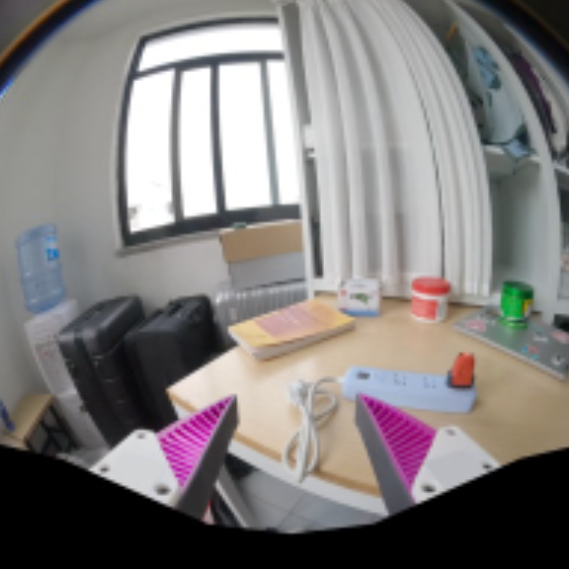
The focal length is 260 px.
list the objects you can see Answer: A power strip with an orange-red plug, a white cable, a book, a small box, a red and white tub, a green can, a laptop with stickers, suitcases, a water dispenser, a cardboard box, a curtain and a window.
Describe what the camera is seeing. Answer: An open gripper with magenta ribbed inner faces is in front of a light wooden desk with various items on it, in a room with suitcases, a water dispenser, a window and a white curtain.
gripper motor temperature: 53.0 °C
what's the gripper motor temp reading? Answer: The gripper motor temperature is 53.0 °C.
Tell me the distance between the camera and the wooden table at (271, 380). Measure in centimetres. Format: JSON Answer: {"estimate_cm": 39.2}
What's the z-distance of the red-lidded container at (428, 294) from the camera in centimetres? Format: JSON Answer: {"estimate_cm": 51.1}
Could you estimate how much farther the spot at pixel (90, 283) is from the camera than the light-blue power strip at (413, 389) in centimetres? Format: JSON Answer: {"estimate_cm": 81.8}
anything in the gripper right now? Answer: No, it's open and empty
